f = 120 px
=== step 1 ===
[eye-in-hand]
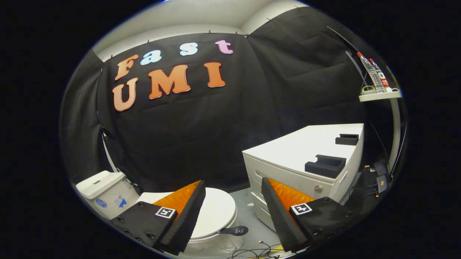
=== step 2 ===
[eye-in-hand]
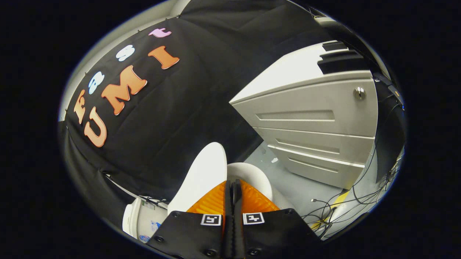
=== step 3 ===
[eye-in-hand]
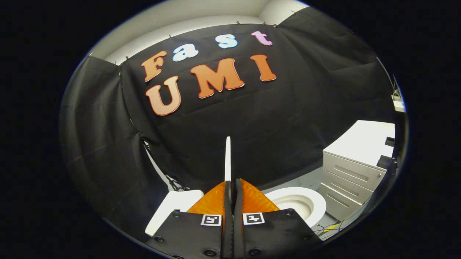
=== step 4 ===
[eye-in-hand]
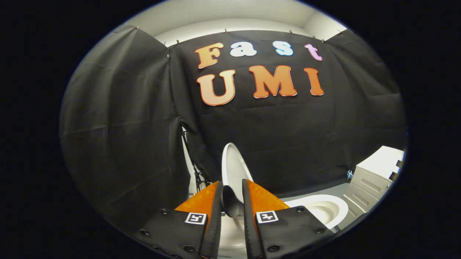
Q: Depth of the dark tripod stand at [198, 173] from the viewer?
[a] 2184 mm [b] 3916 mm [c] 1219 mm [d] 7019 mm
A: c
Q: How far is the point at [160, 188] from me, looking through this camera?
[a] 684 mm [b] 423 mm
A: a
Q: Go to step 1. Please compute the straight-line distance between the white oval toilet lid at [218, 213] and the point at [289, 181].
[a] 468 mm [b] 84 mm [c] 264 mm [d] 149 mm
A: c
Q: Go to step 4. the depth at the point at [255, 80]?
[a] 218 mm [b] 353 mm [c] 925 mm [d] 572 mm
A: c
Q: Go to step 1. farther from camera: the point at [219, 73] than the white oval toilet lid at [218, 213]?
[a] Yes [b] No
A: a
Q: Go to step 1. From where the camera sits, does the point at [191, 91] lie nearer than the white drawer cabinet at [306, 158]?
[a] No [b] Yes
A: a
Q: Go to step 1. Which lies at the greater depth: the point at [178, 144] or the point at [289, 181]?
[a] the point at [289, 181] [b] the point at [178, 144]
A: b
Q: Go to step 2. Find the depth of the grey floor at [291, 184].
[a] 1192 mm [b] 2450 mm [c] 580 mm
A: c
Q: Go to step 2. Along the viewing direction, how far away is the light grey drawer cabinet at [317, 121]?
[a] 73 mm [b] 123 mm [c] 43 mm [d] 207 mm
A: d
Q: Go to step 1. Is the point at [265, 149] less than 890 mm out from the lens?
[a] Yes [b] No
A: a
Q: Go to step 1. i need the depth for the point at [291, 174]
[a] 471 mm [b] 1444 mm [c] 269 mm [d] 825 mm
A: c
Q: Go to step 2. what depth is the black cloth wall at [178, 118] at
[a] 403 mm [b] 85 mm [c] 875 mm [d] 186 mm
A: c
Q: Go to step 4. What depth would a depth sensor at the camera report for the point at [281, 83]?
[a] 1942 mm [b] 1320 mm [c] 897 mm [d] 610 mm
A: c
